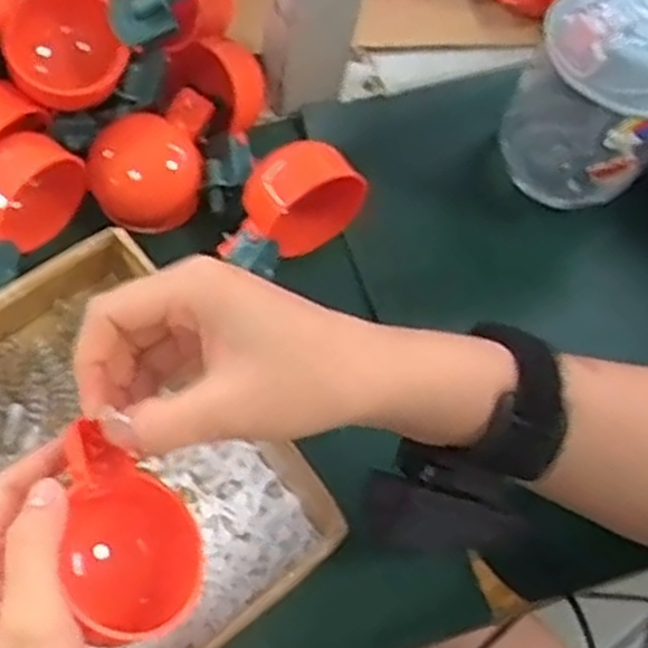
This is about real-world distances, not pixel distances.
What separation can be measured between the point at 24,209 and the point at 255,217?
0.129 meters

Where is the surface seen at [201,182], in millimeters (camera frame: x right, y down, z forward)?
(-68, -79, 483)

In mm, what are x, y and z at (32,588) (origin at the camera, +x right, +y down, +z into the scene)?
(-99, 90, 294)

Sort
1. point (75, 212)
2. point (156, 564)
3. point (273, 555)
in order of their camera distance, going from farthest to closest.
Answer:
1. point (75, 212)
2. point (273, 555)
3. point (156, 564)

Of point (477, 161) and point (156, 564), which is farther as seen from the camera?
point (477, 161)

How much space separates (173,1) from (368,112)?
0.456ft

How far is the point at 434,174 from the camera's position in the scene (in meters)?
0.530

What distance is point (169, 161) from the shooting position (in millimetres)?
473

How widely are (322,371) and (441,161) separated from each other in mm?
243

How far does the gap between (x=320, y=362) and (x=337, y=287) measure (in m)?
0.183

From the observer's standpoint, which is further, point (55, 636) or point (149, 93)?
point (149, 93)

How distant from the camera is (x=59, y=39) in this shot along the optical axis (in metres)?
0.461

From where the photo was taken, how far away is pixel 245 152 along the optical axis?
0.490m

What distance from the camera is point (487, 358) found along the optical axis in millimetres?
352

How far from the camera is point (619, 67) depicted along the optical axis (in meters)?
0.416

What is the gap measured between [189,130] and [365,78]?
0.132 metres

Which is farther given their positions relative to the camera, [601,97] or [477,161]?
[477,161]

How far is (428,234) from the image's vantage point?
535 mm

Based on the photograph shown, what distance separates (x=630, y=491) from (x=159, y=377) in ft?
0.685

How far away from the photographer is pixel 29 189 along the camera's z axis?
46.8 centimetres

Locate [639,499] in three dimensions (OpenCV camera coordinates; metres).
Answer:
(0.135, 0.076, 0.399)

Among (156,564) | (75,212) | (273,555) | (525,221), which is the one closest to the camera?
(156,564)

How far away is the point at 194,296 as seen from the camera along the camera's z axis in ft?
1.047
